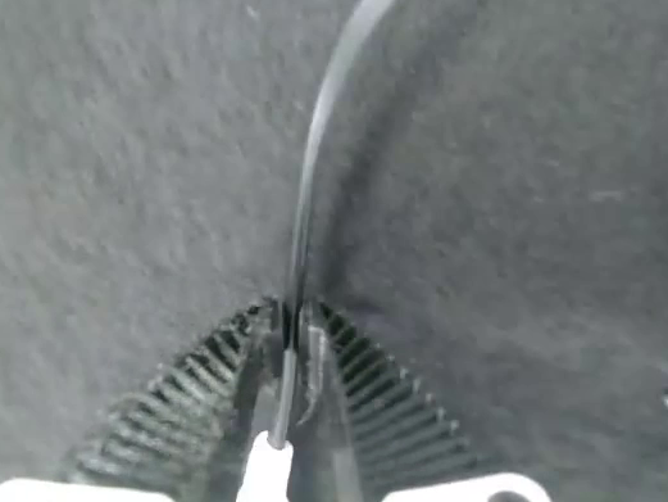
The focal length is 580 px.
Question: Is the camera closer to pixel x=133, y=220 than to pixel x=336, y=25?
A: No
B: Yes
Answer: A

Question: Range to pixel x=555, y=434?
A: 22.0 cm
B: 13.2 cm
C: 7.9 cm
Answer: B

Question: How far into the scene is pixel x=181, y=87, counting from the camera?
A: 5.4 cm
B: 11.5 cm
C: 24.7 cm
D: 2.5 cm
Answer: B

